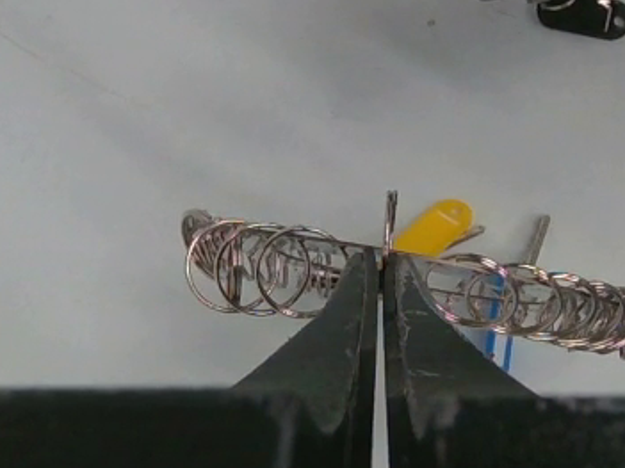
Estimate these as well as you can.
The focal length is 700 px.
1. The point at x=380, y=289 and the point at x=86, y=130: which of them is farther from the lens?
The point at x=86, y=130.
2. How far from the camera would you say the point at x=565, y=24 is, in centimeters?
About 33 cm.
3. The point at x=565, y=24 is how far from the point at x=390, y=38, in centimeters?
About 9 cm.
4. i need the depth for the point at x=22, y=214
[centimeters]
About 38 cm.
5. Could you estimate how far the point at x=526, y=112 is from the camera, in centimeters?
About 33 cm.
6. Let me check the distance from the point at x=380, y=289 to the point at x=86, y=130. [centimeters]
About 30 cm.
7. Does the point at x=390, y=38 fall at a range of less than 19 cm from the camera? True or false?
False.
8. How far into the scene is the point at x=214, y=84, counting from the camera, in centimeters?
About 37 cm.
